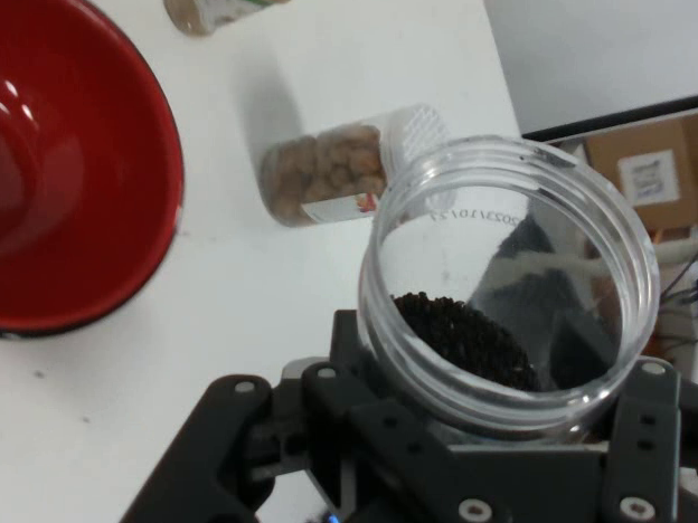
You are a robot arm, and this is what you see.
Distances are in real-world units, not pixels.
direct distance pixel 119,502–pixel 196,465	281 mm
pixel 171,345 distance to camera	395 mm
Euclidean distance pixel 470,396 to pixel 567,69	1142 mm
